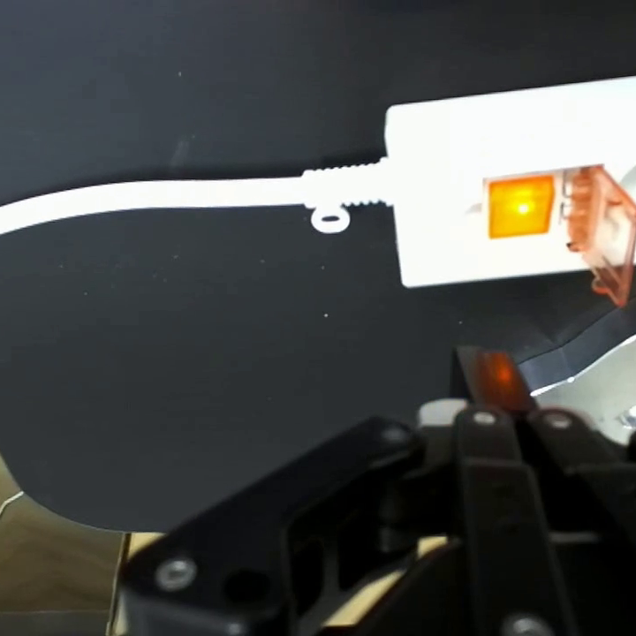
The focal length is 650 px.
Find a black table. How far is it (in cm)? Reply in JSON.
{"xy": [180, 353], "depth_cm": 29.2}
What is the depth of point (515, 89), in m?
0.214
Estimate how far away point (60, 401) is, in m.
0.312
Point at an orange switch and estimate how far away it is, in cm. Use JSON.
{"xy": [520, 210], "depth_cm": 20.2}
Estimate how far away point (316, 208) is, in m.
0.243
